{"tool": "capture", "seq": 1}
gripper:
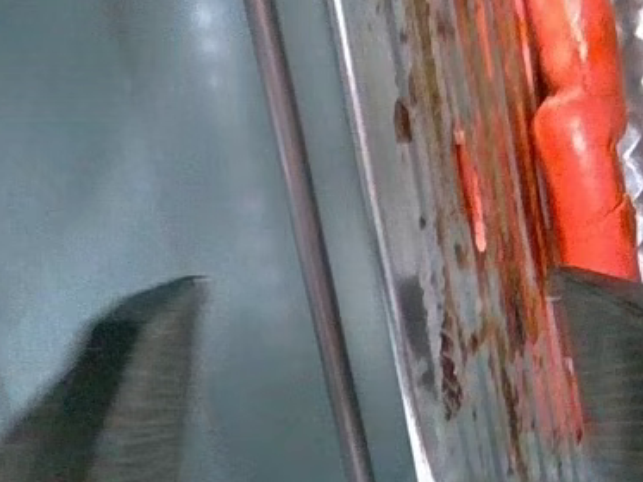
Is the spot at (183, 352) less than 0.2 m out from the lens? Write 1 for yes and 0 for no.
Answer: 1
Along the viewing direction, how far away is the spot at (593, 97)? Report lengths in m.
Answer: 0.169
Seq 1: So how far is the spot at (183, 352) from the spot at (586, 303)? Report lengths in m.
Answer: 0.055
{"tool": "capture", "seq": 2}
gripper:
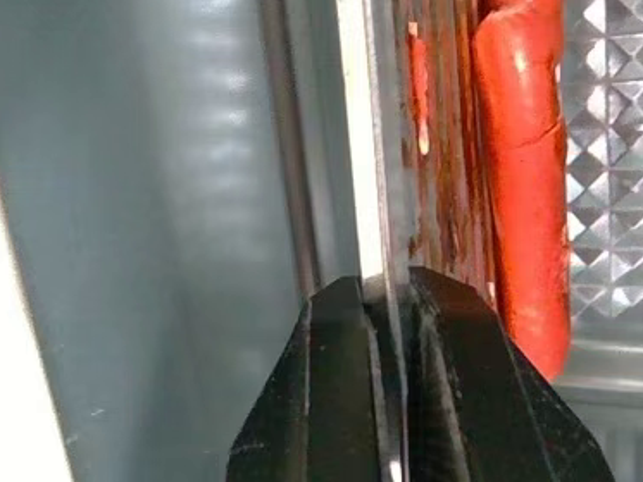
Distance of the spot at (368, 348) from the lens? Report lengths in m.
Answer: 0.073
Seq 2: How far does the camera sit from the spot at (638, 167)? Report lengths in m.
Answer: 0.244
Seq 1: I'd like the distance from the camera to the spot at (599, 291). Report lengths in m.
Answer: 0.089
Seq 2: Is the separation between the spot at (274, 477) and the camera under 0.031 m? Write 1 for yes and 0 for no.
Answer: 0
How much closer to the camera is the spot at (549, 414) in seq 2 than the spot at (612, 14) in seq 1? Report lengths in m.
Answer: 0.110
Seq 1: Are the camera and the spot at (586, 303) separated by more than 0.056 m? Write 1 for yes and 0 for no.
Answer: 1
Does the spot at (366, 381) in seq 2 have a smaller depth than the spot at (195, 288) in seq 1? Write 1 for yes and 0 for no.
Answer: 1
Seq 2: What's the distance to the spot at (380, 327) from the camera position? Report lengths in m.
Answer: 0.082
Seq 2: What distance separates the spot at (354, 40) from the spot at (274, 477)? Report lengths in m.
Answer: 0.048
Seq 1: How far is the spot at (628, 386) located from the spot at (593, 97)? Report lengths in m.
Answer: 0.110
